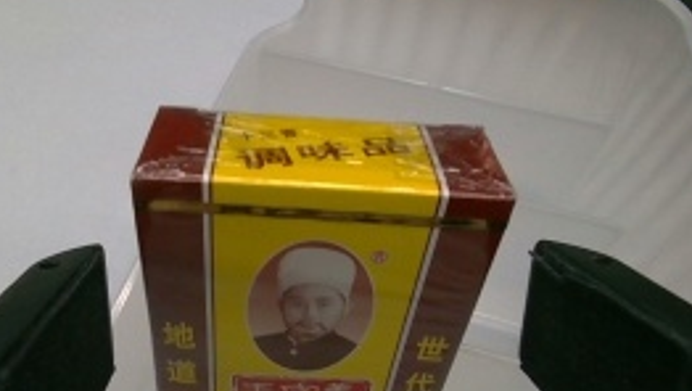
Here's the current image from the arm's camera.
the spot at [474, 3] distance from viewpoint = 22.6 centimetres
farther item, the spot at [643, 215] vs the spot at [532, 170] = the spot at [532, 170]
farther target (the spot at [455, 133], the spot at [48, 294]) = the spot at [455, 133]
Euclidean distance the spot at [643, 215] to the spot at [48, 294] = 17.0 centimetres
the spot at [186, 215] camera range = 9.0 centimetres
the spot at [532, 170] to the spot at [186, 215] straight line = 16.0 centimetres
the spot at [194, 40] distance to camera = 31.2 centimetres
